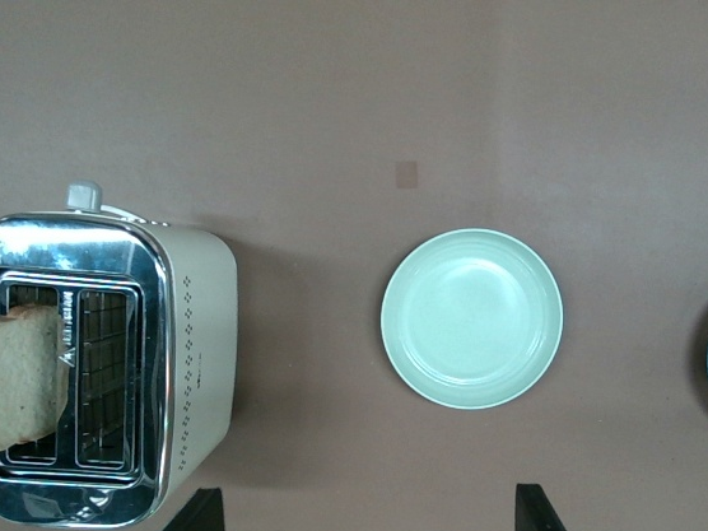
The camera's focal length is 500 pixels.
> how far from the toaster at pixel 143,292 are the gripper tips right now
That's about 288 millimeters.
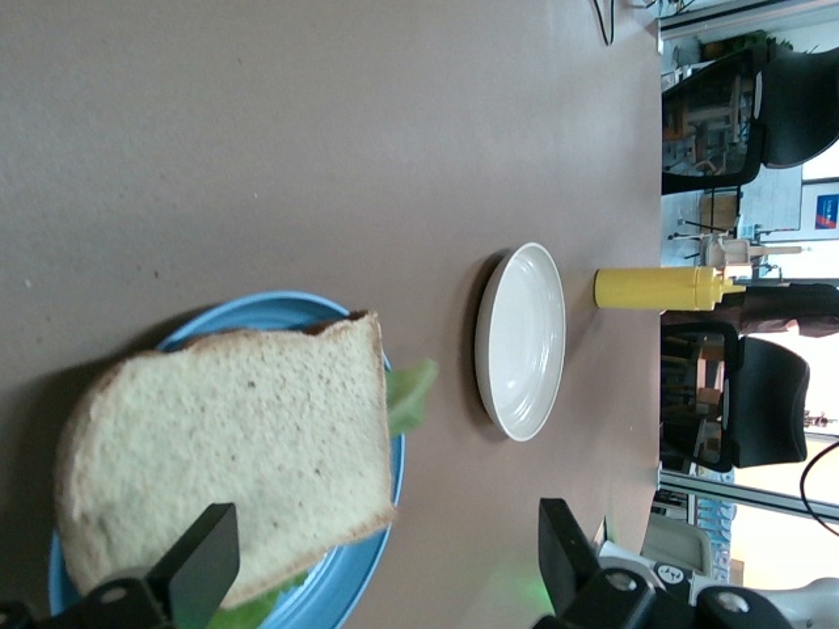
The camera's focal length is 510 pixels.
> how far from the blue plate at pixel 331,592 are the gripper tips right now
That's about 170 millimeters.
